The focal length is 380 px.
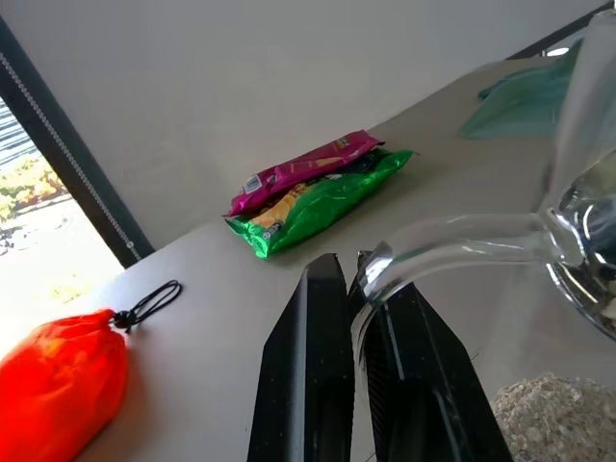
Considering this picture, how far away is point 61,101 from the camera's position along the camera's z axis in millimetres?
534

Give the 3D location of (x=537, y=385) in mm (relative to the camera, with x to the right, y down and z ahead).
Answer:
(88, 58, 144)

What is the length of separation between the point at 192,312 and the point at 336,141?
0.311m

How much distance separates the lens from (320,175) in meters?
0.424

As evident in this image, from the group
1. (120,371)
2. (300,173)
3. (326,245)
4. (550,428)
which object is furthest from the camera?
(300,173)

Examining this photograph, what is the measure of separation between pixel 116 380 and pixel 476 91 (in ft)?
1.982

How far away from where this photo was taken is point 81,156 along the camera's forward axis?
1.842ft

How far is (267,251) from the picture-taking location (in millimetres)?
352

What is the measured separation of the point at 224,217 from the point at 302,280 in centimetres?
38.2

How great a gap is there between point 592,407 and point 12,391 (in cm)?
28.4

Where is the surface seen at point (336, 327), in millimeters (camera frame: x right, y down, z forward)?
(5, 17, 66)

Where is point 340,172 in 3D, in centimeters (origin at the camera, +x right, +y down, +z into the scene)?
(3.5, -6.7, 41.9)

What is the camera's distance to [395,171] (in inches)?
15.74

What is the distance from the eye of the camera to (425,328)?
0.225 ft

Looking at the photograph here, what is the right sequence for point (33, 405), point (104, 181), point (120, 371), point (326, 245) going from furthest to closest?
1. point (104, 181)
2. point (326, 245)
3. point (120, 371)
4. point (33, 405)

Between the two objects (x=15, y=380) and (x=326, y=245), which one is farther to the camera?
(x=326, y=245)

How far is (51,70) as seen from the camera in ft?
1.708

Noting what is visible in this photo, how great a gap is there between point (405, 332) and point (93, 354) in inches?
9.61

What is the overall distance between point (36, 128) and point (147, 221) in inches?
7.92

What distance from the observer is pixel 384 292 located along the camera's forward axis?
0.075m

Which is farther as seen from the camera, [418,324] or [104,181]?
[104,181]

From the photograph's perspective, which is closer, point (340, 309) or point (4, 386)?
point (340, 309)

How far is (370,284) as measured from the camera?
77mm
